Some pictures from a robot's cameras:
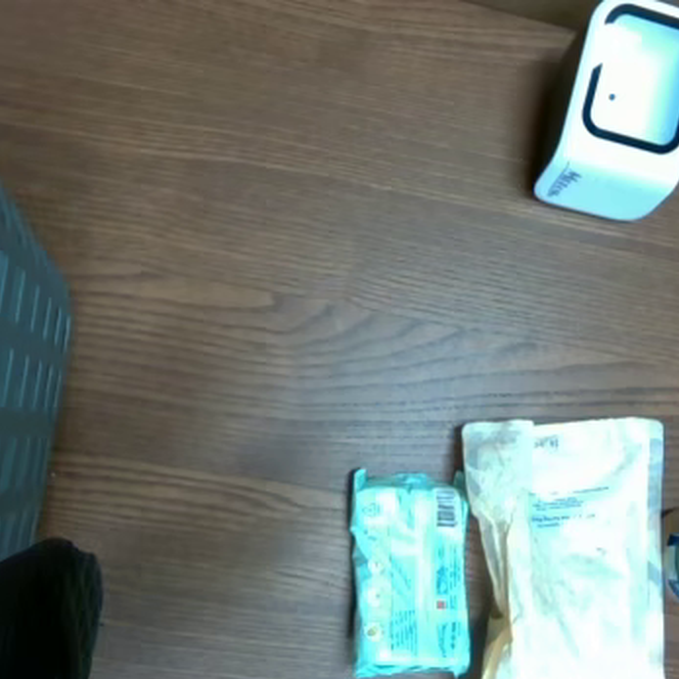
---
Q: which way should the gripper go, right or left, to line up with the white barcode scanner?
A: right
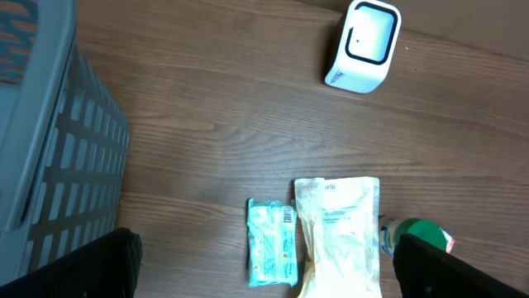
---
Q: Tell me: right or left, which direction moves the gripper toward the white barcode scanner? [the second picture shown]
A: right
